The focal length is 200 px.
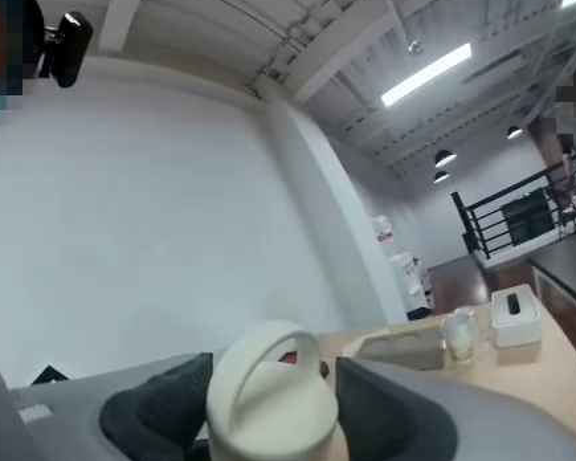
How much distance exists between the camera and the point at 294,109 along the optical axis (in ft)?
5.675

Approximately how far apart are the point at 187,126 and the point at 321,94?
1898mm

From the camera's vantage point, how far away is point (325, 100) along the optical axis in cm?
240.3

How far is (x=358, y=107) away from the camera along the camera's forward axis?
2766 millimetres

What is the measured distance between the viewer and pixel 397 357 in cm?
42.0

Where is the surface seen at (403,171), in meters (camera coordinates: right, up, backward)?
(3.241, 1.722, -5.290)

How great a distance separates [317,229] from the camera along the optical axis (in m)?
1.481

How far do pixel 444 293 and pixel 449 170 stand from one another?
4021mm

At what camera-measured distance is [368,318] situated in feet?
4.191

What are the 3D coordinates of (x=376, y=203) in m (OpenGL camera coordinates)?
(1.473, 0.473, -3.242)

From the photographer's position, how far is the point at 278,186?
4.651 ft

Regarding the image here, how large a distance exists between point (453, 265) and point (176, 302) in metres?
4.615

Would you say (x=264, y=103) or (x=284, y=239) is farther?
(x=264, y=103)

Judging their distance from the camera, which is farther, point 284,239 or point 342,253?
point 342,253

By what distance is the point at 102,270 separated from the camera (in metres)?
0.499

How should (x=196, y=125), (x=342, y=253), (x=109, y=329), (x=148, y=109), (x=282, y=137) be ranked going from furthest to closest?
(x=282, y=137), (x=342, y=253), (x=196, y=125), (x=148, y=109), (x=109, y=329)

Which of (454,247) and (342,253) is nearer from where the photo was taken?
(342,253)

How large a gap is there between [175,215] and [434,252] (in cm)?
606.5

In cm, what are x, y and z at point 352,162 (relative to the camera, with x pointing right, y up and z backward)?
(106.8, 113.7, -323.6)

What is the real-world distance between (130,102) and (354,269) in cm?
173.0

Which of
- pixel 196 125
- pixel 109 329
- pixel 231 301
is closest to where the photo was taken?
pixel 109 329

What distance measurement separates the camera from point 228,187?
1.074 metres

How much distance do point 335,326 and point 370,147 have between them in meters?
4.107
